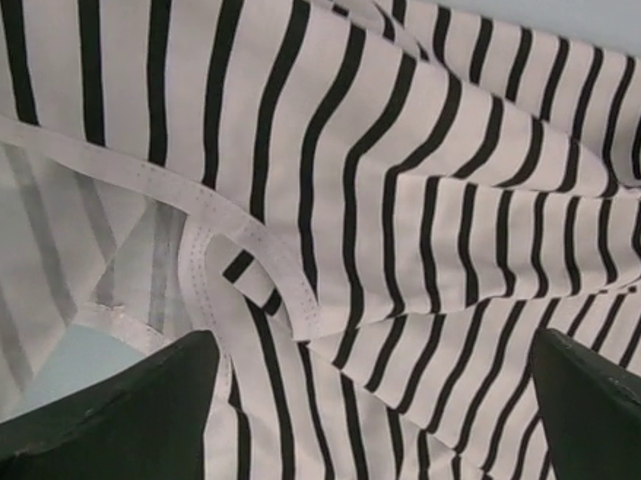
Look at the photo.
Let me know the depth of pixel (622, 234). The depth is 259 mm.
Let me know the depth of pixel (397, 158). The depth is 211 mm.
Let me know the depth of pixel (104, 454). The depth is 91 mm.
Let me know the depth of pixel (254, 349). The depth is 222 mm.
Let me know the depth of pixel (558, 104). The depth is 244 mm.
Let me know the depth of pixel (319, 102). The depth is 196 mm.
